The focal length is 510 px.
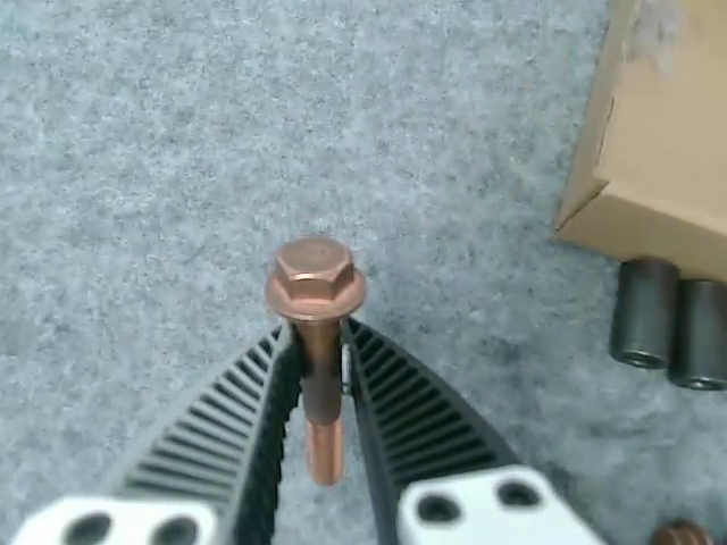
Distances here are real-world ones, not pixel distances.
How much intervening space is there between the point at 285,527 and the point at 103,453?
64 mm

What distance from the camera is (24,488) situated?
163 mm

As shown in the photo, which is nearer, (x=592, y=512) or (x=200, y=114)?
(x=592, y=512)

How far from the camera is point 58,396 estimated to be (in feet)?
0.57

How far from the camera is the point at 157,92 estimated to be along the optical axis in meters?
0.21

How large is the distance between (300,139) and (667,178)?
14.2 cm

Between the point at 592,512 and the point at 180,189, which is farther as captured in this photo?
the point at 180,189

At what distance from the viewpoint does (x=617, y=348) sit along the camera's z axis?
0.17 m

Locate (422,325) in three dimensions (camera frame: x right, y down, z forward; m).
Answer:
(0.021, 0.017, 0.180)

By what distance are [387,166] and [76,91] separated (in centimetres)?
13.5

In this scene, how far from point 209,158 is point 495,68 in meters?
0.12

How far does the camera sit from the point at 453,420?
0.10 metres

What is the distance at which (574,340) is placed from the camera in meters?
0.18

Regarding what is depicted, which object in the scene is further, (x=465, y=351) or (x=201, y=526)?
(x=465, y=351)

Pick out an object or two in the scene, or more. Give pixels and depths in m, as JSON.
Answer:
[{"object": "copper bolt", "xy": [315, 298], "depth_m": 0.111}]

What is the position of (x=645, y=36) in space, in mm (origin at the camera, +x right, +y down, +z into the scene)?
(114, -96, 205)

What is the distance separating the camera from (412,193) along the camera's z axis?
0.648 ft

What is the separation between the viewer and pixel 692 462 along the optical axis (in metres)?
0.17
